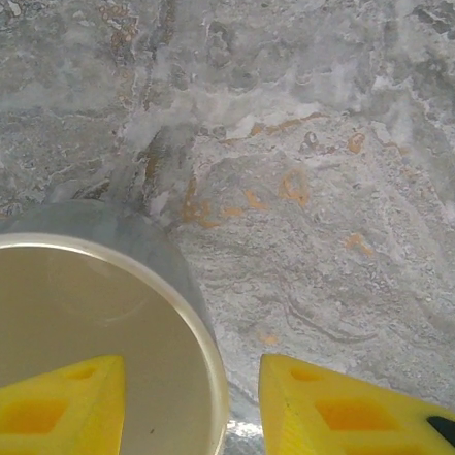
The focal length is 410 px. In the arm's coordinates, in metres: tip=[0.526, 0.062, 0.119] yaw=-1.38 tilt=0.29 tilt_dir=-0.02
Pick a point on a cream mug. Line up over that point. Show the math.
Cream mug: at (5, 316)
Where the gripper would land: (192, 376)
Gap right in the picture ≈ -0.060 m
Gap up in the picture ≈ -0.003 m
Picture right, in the arm's axes = (cos(yaw), sin(yaw)) = (cos(-1.38), sin(-1.38)) = (0.190, -0.982)
Picture up, in the arm's axes = (-sin(yaw), cos(yaw)) = (0.982, 0.190)
Move = gap right × picture right + gap up × picture up = -0.060 × (0.190, -0.982) + (-0.003) × (0.982, 0.190) = (-0.014, 0.058) m
Target = tip + move = (0.526, 0.062) + (-0.014, 0.058) = (0.512, 0.120) m
Distance to move = √((-0.014)² + 0.058²) = 0.060 m
Already lined up (within 0.02 m)? 0.060 ≥ 0.02, so no
